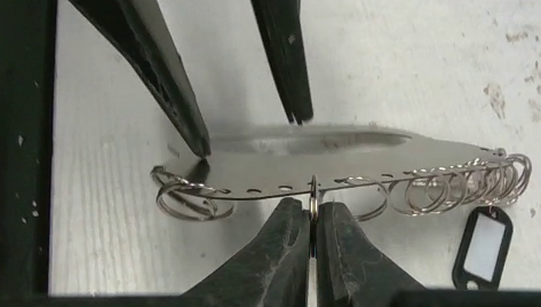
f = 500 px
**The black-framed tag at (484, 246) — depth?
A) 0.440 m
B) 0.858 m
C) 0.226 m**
C

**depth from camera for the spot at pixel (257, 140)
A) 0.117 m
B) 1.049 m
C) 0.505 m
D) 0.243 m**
D

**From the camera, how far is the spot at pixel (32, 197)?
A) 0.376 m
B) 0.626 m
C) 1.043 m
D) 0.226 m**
D

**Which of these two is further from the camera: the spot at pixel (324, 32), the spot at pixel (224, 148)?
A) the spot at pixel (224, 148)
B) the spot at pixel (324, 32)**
B

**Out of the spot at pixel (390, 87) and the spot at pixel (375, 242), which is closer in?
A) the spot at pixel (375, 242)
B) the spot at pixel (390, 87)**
A

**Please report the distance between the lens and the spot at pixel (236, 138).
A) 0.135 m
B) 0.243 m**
B

